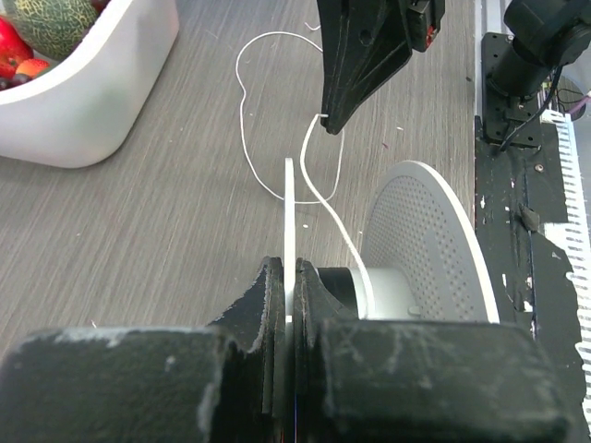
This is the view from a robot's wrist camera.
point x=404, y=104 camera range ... 48.6 cm
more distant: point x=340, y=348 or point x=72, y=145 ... point x=72, y=145
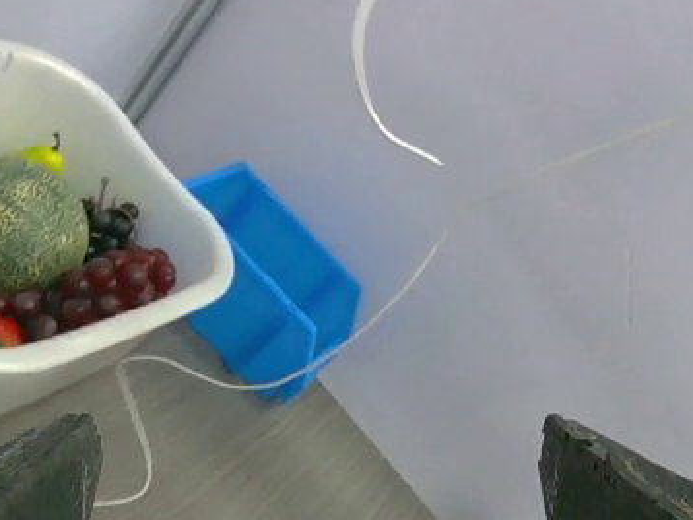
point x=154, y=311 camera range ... 54.9 cm
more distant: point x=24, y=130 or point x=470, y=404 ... point x=470, y=404
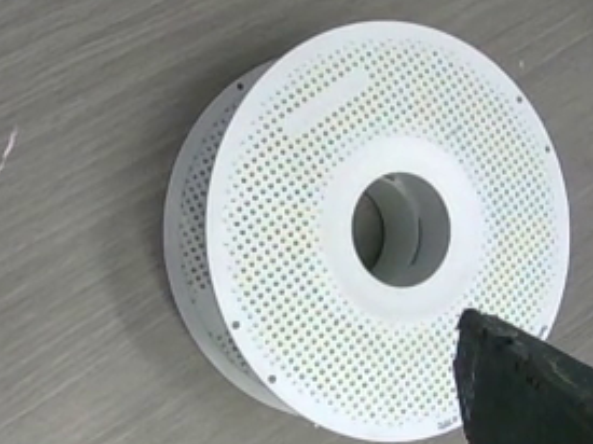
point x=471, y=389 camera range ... 14.1 cm
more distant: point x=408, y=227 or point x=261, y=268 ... point x=408, y=227
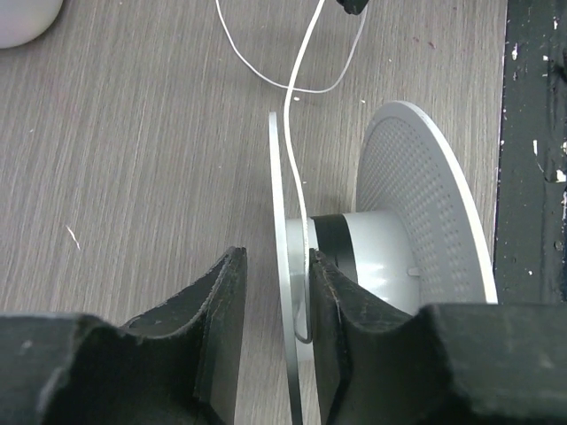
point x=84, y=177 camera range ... 32.0 cm
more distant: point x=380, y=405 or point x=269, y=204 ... point x=269, y=204
